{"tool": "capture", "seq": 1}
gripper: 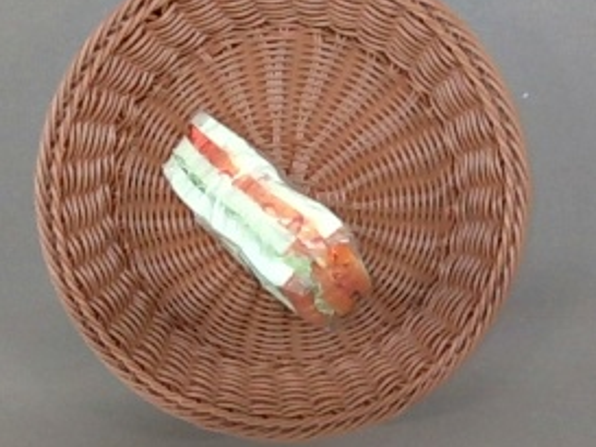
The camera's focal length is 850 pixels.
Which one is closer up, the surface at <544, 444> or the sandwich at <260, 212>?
sandwich at <260, 212>

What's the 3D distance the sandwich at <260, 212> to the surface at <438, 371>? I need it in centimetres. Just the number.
15.4

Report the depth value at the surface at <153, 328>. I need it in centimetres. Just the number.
54.7

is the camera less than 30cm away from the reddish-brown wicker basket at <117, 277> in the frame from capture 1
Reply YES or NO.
NO

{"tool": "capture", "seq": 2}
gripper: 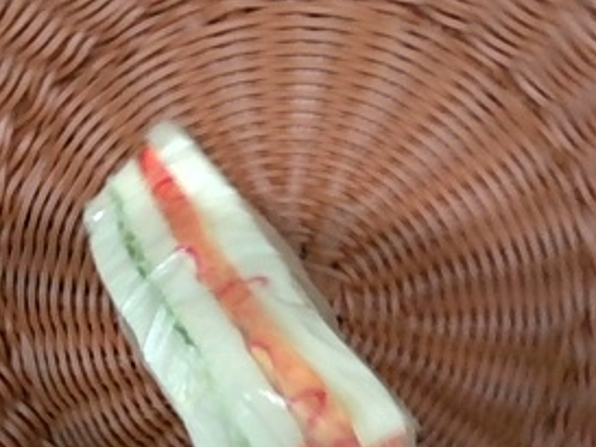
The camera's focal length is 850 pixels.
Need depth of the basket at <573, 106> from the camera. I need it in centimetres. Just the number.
28.6

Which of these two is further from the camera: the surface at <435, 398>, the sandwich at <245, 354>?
surface at <435, 398>

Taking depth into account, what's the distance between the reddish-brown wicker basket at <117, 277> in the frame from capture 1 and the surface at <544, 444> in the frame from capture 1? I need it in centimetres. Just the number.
31.2

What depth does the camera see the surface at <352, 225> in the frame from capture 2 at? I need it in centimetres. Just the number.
30.6

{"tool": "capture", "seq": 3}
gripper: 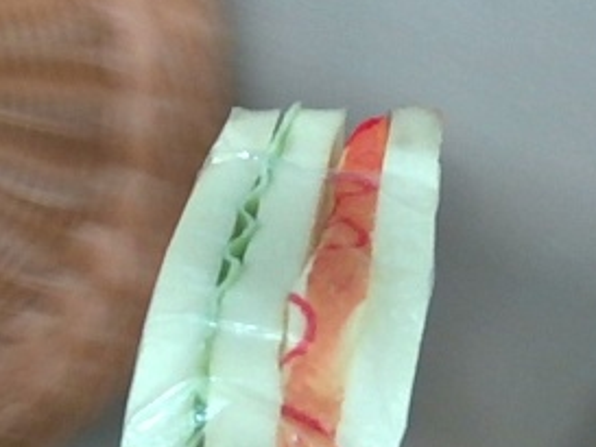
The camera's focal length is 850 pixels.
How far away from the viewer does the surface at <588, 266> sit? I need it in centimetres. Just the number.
29.0

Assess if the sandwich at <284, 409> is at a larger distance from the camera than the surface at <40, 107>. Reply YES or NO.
NO

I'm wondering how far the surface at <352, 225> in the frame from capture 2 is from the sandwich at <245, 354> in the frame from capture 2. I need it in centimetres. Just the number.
10.0

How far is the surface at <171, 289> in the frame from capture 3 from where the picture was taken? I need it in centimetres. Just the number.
14.2

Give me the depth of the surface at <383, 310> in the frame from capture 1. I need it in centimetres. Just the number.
55.0

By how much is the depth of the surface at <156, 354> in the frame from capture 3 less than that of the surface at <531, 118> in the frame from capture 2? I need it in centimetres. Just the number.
16.4

